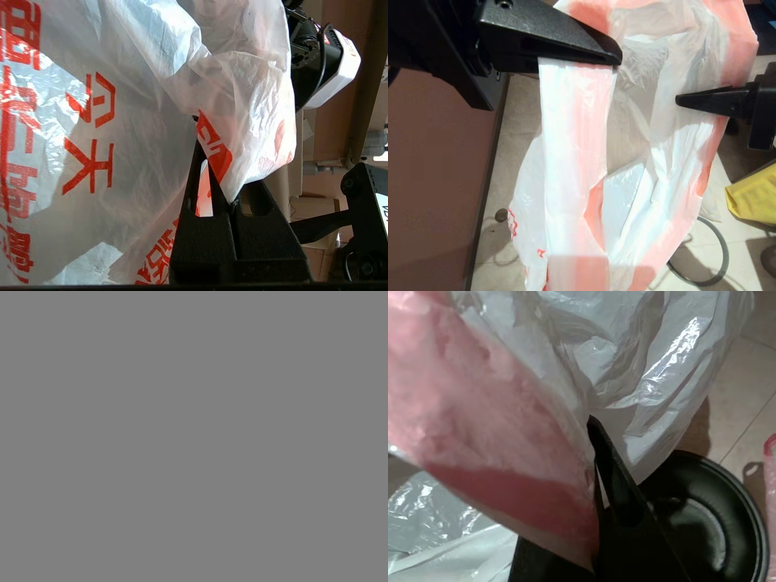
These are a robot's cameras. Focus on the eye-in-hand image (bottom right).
From the surface at column 741, row 366, how far is the surface at column 775, row 425?
[1] 3.8 in
[2] 6.3 in
[3] 2.3 in
[4] 1.4 in

[2]

What distance separates the surface at column 729, row 390 from the camera?
[1] 32.2 in
[2] 70.3 in

[1]

Under 12 in from the camera, the surface at column 775, row 425?
[1] No
[2] Yes

[1]

i need the depth for the surface at column 741, row 366
[1] 15.1 in
[2] 152.5 in
[3] 32.6 in
[4] 70.5 in

[3]

